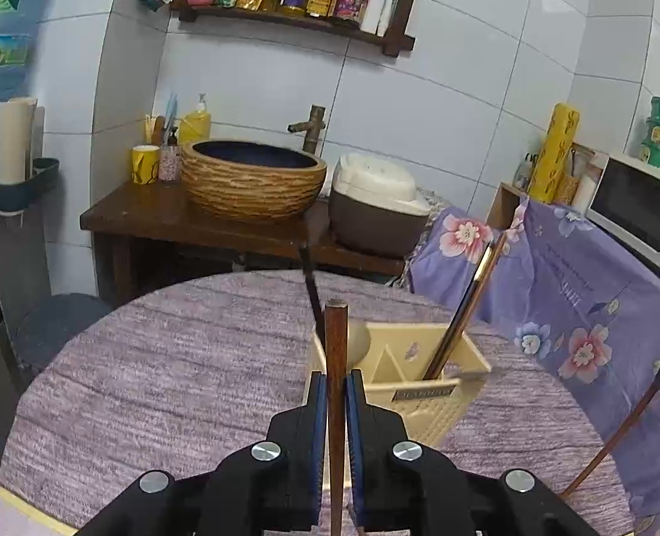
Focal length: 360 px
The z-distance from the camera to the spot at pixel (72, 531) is 0.186 m.
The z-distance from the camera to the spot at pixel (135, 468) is 0.268 m.
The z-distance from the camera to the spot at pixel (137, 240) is 0.820 m.
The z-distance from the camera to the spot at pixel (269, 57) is 1.011 m.
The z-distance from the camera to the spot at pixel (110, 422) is 0.303 m.
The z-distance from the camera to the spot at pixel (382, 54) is 1.038 m.
